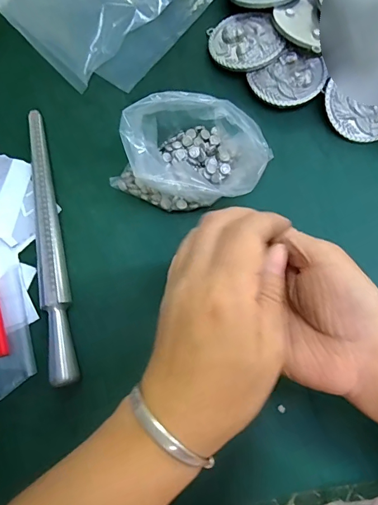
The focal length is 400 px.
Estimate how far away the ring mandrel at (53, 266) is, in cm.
32.6
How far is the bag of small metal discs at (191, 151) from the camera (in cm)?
32.2
